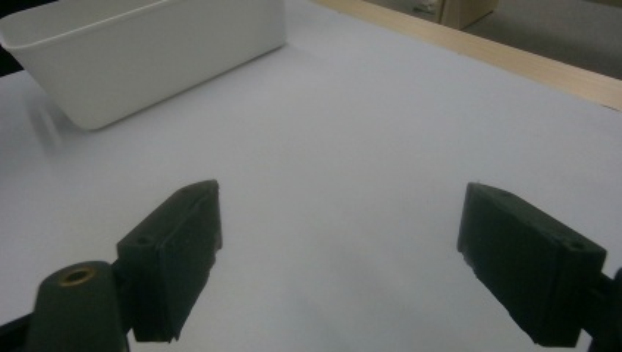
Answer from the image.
Q1. what's the real distance pixel x=549, y=150 to pixel x=565, y=279
Report lengths in centimeters. Tell me briefly.
A1. Straight-line distance, pixel x=549, y=150 to pixel x=565, y=279: 24.3 cm.

Q2. distance pixel x=594, y=294 and pixel x=247, y=321
Report lengths in centimeters. Use a full sentence.
A2. Going straight from pixel x=594, y=294 to pixel x=247, y=321 covers 17.0 cm.

Q3. What's the range from the camera to pixel x=594, y=294 (centimeters)? Use a full sentence.
A3. In this image, the depth of pixel x=594, y=294 is roughly 6.3 cm.

Q4. Please report the distance between the lens and pixel x=31, y=201. Report lengths in centimeters. Use a full sentence.
A4. In camera coordinates, pixel x=31, y=201 has a depth of 26.8 cm.

Q5. Quick one: depth of pixel x=247, y=321 (centimeters)? Use a full sentence.
A5. Along the camera's viewing axis, pixel x=247, y=321 is 19.0 cm out.

Q6. How far back is pixel x=59, y=103 relative to pixel x=317, y=266, as seen by the camera (centimeters)? Use a full sentence.
A6. Along the viewing axis, pixel x=59, y=103 lies beyond pixel x=317, y=266 by 8.5 cm.

Q7. How far is pixel x=565, y=279 from me, looking through this camera (centimeters)? Use a full sentence.
A7. Pixel x=565, y=279 lies at roughly 6.4 cm from the camera.

Q8. I want to know how far pixel x=31, y=201 is from pixel x=59, y=103. Report lengths in centimeters. Use a full sentence.
A8. The direct distance between pixel x=31, y=201 and pixel x=59, y=103 works out to 9.3 cm.

